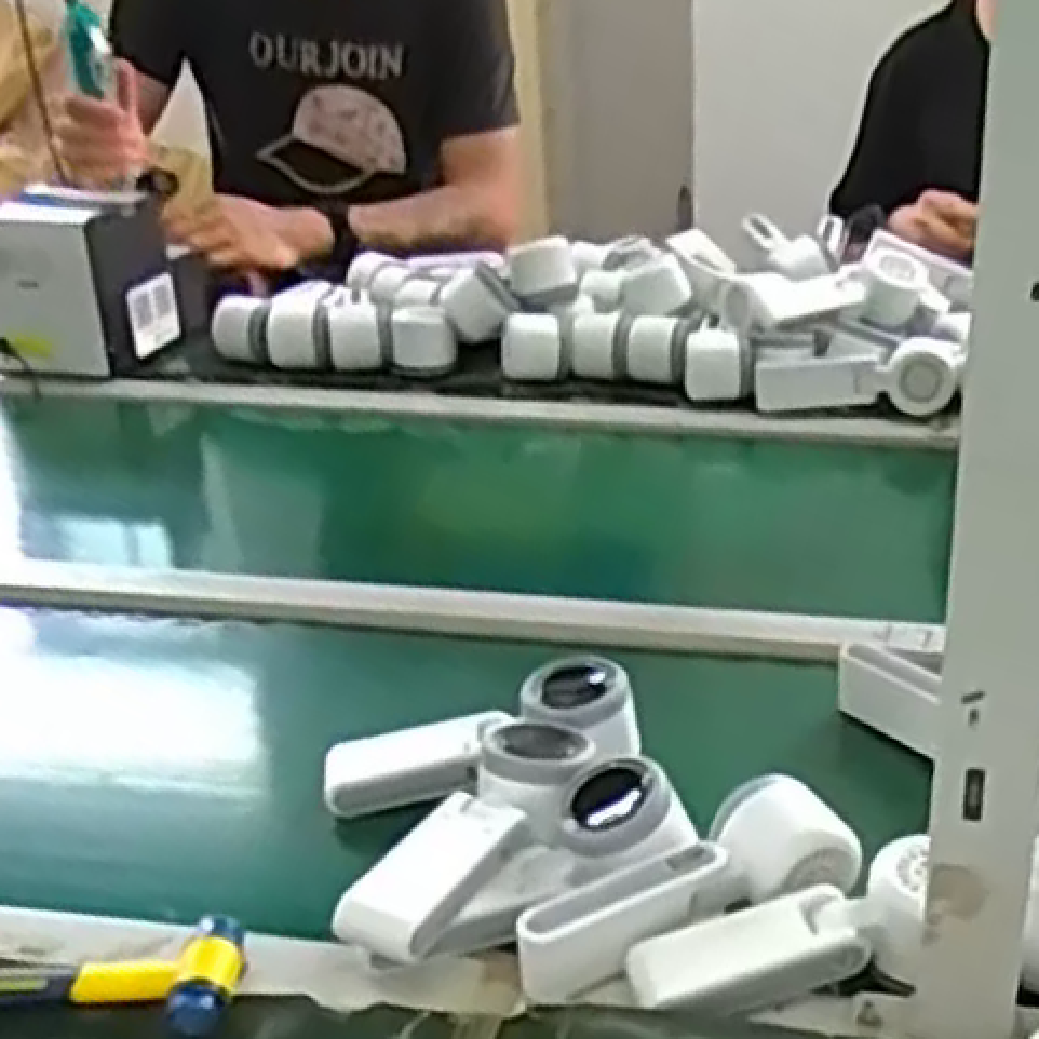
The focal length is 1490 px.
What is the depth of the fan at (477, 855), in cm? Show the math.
Edges: (558, 726), (372, 955)
Real size ≈ 14.4 cm
Apparent size = √((558 - 372)² + (955 - 726)²) = 295 px
Depth = focal length · real size / apparent size = 1490 · 14.4 / 295 = 72.7 cm
